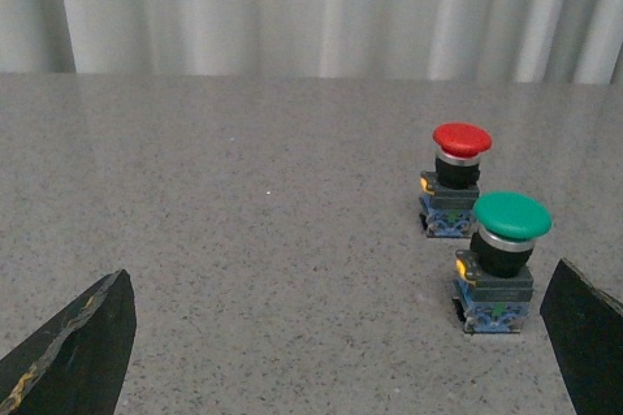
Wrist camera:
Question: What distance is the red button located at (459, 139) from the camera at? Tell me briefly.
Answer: The red button located at (459, 139) appears at a camera distance of 336 millimetres.

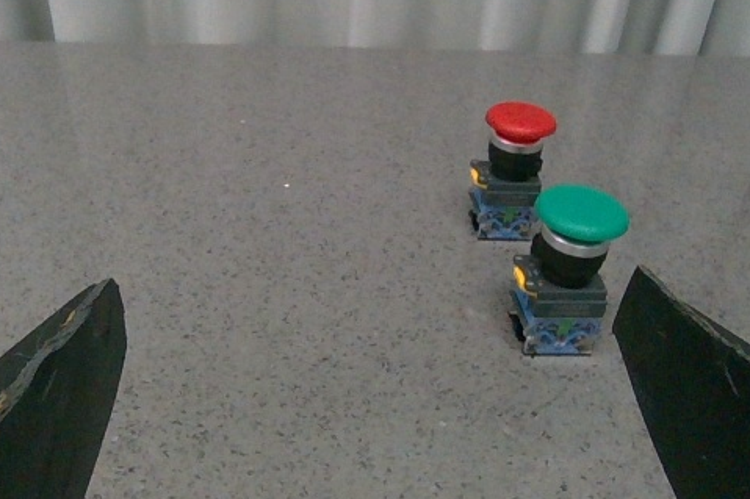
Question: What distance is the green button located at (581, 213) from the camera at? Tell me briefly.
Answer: The green button located at (581, 213) appears at a camera distance of 260 millimetres.

